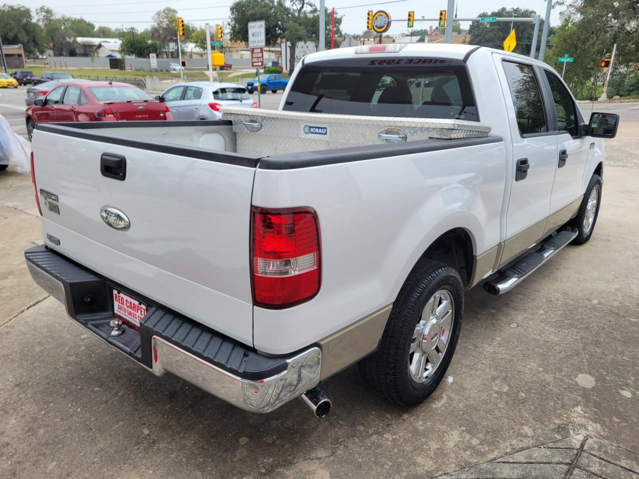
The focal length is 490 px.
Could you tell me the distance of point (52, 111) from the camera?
1212cm

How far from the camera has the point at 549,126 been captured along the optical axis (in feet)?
12.6

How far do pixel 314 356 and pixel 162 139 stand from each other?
2156 millimetres

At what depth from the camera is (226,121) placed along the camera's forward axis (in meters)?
3.88

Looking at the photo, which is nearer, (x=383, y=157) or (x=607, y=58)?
(x=383, y=157)

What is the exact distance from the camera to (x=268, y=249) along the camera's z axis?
1799 millimetres

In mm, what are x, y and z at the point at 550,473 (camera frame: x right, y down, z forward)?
(1080, 1094, 2299)

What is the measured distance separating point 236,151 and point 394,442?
2.57 m

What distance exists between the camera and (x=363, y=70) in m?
3.75

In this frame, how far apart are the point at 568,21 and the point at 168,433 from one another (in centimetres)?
5269

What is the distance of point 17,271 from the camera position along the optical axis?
478cm

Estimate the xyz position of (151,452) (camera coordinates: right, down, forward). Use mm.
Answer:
(-833, 1060, 2449)

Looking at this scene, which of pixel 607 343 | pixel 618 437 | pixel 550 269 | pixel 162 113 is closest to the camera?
pixel 618 437

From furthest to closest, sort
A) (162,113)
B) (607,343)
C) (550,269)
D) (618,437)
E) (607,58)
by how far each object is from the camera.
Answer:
(607,58) > (162,113) > (550,269) > (607,343) > (618,437)

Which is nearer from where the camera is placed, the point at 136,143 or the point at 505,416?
the point at 136,143

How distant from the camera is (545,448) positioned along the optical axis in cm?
249

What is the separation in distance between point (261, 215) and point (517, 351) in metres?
2.47

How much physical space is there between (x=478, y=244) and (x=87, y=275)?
223 cm

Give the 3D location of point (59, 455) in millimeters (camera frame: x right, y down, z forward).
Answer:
(-1284, 1067, 2430)

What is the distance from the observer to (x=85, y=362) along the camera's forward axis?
326 centimetres

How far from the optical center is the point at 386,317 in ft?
7.61

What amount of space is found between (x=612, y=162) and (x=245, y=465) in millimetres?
12105

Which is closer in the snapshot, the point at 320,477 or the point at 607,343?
the point at 320,477
